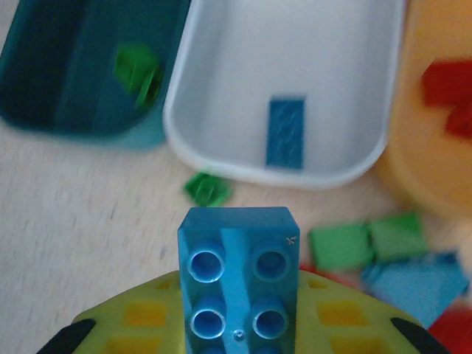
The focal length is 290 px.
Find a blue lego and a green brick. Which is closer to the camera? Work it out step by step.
Blue lego: pixel (240, 252), depth ~ 7.0 cm
Green brick: pixel (341, 247), depth ~ 21.1 cm
Compare the depths: 7.0 < 21.1
Closer to the camera: blue lego
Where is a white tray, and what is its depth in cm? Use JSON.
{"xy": [248, 51], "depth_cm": 29.4}
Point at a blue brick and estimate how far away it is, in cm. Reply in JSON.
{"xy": [422, 287], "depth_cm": 17.7}
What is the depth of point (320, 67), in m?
0.279
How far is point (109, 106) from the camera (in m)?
0.303
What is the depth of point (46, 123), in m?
0.292
